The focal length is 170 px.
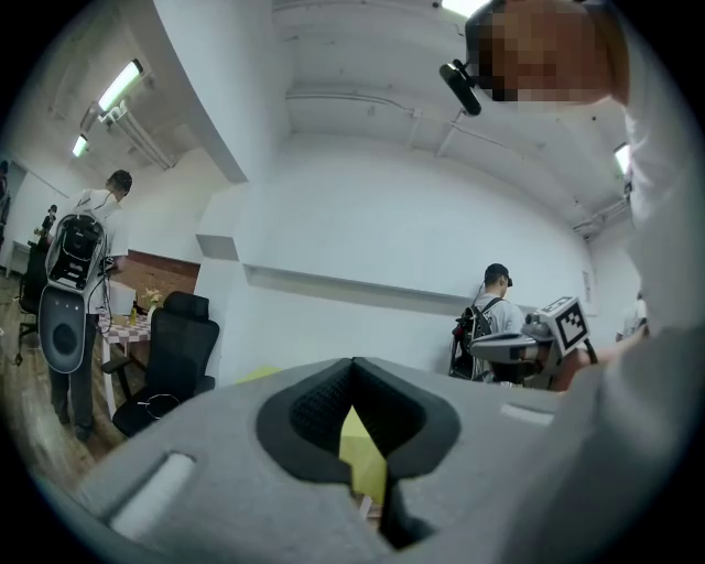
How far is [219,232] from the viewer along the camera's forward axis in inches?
40.76

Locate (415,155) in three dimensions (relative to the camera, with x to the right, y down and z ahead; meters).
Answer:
(0.694, -1.362, 1.516)

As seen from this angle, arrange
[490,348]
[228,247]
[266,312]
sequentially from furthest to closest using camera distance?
[266,312], [228,247], [490,348]

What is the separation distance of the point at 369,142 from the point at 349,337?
6.548 ft

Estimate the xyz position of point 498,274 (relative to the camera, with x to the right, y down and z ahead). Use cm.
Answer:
(108.6, -3.6, 100.7)

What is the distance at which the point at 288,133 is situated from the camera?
4.842 ft

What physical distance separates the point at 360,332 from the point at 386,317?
22.9 cm

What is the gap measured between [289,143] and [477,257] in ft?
7.439

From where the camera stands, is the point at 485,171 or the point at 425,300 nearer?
the point at 425,300

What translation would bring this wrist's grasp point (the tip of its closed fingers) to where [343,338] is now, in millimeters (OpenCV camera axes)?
(-81, 403, 1127)

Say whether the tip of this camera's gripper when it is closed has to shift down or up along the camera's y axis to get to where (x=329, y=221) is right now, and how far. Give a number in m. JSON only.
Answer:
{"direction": "up", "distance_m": 0.515}

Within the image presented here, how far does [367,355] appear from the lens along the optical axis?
47.69 inches

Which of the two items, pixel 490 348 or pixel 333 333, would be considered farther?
pixel 333 333

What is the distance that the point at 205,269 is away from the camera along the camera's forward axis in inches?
44.60

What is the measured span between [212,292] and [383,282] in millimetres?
1350

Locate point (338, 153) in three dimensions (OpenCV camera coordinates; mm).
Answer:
(-142, -1296, 1468)

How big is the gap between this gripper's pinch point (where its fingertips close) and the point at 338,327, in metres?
1.194

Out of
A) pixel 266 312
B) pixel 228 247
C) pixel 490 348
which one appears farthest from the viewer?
pixel 266 312

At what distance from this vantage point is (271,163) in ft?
4.535

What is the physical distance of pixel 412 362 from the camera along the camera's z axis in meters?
1.203

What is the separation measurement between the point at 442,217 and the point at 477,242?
41.2 cm

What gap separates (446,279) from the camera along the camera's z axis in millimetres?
1217

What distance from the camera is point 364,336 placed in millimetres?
1244

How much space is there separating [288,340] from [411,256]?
3.851ft

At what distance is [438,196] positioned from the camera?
1398 mm

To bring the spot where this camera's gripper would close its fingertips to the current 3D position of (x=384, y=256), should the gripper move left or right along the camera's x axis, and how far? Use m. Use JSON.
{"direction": "right", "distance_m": 0.237}
